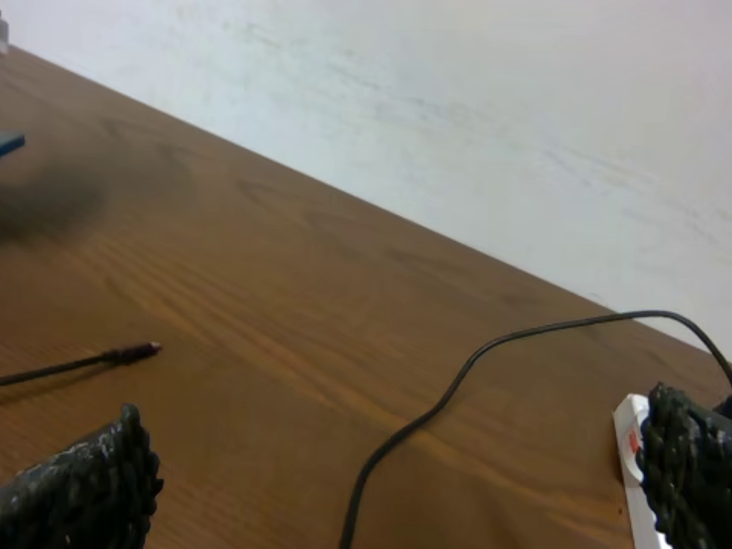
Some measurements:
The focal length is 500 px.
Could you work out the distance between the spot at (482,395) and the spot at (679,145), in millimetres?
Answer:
349 mm.
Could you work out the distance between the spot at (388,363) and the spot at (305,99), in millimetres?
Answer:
382 mm.
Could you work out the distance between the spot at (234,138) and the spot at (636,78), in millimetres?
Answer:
489 mm.
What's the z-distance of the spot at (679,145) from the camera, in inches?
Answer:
19.6 in.
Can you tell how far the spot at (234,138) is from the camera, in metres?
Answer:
0.673 m.
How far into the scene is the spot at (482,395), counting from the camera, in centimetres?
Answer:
38.2 cm.
